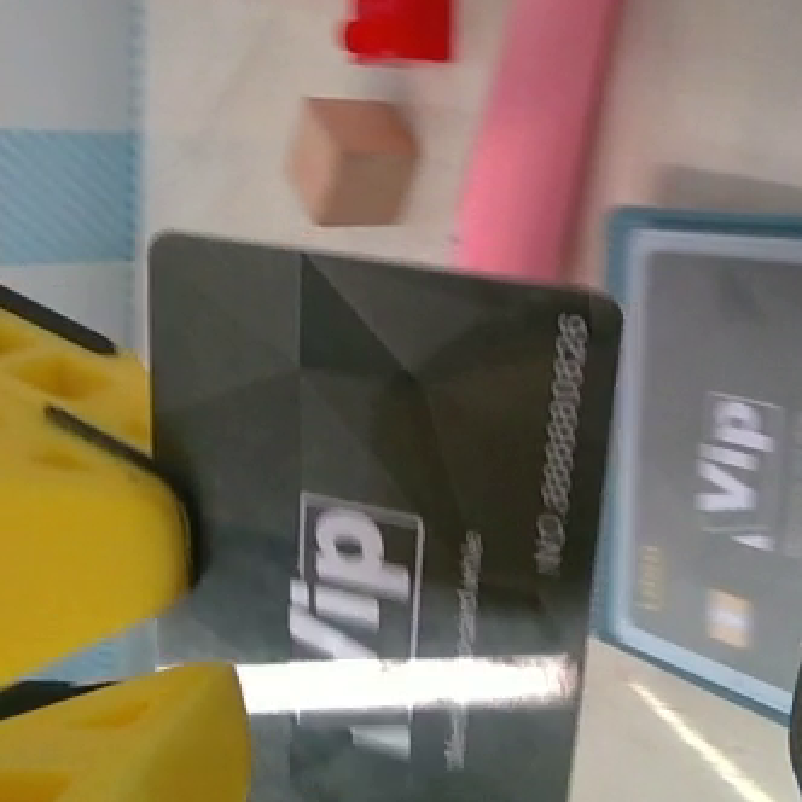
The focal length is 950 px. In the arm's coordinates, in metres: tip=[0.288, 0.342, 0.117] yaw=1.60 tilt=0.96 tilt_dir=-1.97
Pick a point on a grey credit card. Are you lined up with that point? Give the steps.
Grey credit card: at (745, 469)
Going straight down, the gripper lands at: (592, 683)
Error right in the image ~ -0.051 m (measured parallel to the ground, though from here the point appears right of the landing spot)
Error up in the image ~ 0.000 m
Image right, in the arm's axes = (cos(yaw), sin(yaw)) = (cos(1.60), sin(1.60)) = (-0.029, 1.000)
Image up, in the arm's axes = (-sin(yaw), cos(yaw)) = (-1.000, -0.029)
Move = error right * image right + error up * image up = -0.051 * (-0.029, 1.000) + 0.000 * (-1.000, -0.029) = (0.001, -0.051) m
Target = tip + move = (0.288, 0.342) + (0.001, -0.051) = (0.289, 0.291) m
Distance to move = sqrt(0.001**2 + (-0.051)**2) = 0.051 m
Lined up (within 0.02 m)? 0.051 >= 0.02, so no
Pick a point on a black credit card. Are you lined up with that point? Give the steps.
Black credit card: at (380, 496)
Going straight down, the gripper lands at: (592, 683)
Error right in the image ~ -0.018 m
Error up in the image ~ 0.019 m
Image right, in the arm's axes = (cos(yaw), sin(yaw)) = (cos(1.60), sin(1.60)) = (-0.029, 1.000)
Image up, in the arm's axes = (-sin(yaw), cos(yaw)) = (-1.000, -0.029)
Move = error right * image right + error up * image up = -0.018 * (-0.029, 1.000) + 0.019 * (-1.000, -0.029) = (-0.018, -0.019) m
Target = tip + move = (0.288, 0.342) + (-0.018, -0.019) = (0.270, 0.323) m
Distance to move = sqrt((-0.018)**2 + (-0.019)**2) = 0.026 m
Lined up (within 0.02 m)? 0.026 >= 0.02, so no
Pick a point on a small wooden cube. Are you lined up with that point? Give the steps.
Small wooden cube: at (349, 158)
Going straight down, the gripper lands at: (592, 683)
Error right in the image ~ -0.194 m
Error up in the image ~ 0.073 m
Image right, in the arm's axes = (cos(yaw), sin(yaw)) = (cos(1.60), sin(1.60)) = (-0.029, 1.000)
Image up, in the arm's axes = (-sin(yaw), cos(yaw)) = (-1.000, -0.029)
Move = error right * image right + error up * image up = -0.194 * (-0.029, 1.000) + 0.073 * (-1.000, -0.029) = (-0.067, -0.196) m
Target = tip + move = (0.288, 0.342) + (-0.067, -0.196) = (0.221, 0.146) m
Distance to move = sqrt((-0.067)**2 + (-0.196)**2) = 0.207 m
Lined up (within 0.02 m)? 0.207 >= 0.02, so no
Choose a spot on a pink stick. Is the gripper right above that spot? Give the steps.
Pink stick: at (544, 95)
Going straight down, the gripper lands at: (592, 683)
Error right in the image ~ -0.104 m
Error up in the image ~ 0.080 m
Image right, in the arm's axes = (cos(yaw), sin(yaw)) = (cos(1.60), sin(1.60)) = (-0.029, 1.000)
Image up, in the arm's axes = (-sin(yaw), cos(yaw)) = (-1.000, -0.029)
Move = error right * image right + error up * image up = -0.104 * (-0.029, 1.000) + 0.080 * (-1.000, -0.029) = (-0.077, -0.106) m
Target = tip + move = (0.288, 0.342) + (-0.077, -0.106) = (0.211, 0.236) m
Distance to move = sqrt((-0.077)**2 + (-0.106)**2) = 0.131 m
Lined up (within 0.02 m)? 0.131 >= 0.02, so no
